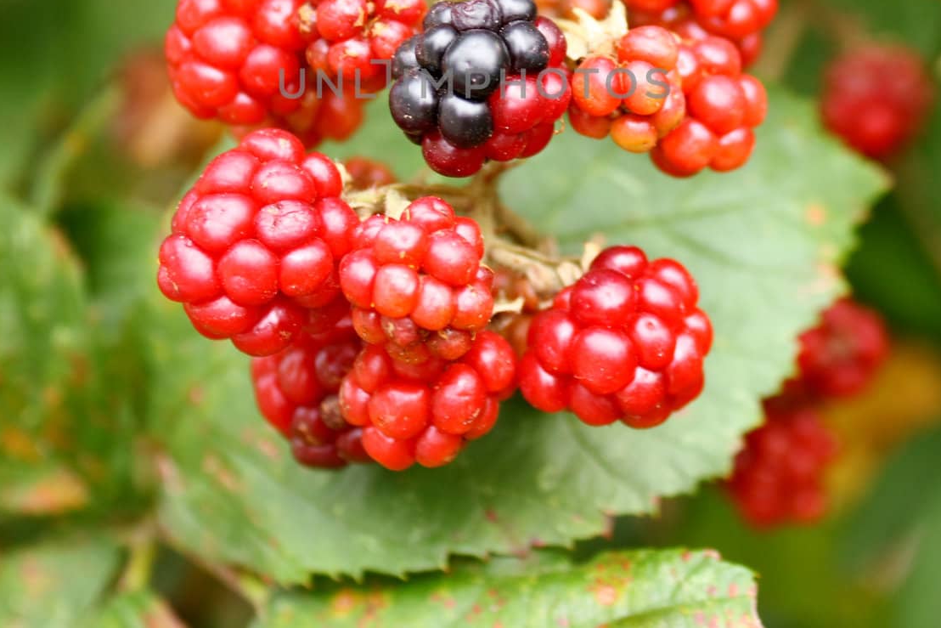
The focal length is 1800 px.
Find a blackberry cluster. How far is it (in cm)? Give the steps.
Pixel: (797, 417)
Edges: (754, 523), (863, 306)
Span in the image = sqrt((863 - 754)**2 + (523 - 306)**2) = 243 px
True span ~ 3.1 cm
Distance from the camera = focal length * true span / span in the image = 1800 * 3.1 / 243 = 23.0 cm
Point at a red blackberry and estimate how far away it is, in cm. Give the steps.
Pixel: (260, 244)
Edges: (235, 344), (290, 135)
Span in the image = sqrt((290 - 235)**2 + (344 - 135)**2) = 216 px
True span ~ 1.8 cm
Distance from the camera = focal length * true span / span in the image = 1800 * 1.8 / 216 = 15.0 cm
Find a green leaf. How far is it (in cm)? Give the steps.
Pixel: (527, 450)
Edges: (179, 543), (881, 183)
Span in the image = sqrt((881 - 179)**2 + (543 - 183)**2) = 789 px
True span ~ 8.1 cm
Distance from the camera = focal length * true span / span in the image = 1800 * 8.1 / 789 = 18.5 cm
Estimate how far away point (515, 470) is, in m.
0.17
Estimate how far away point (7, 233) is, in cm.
20.9
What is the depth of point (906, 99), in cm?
25.1
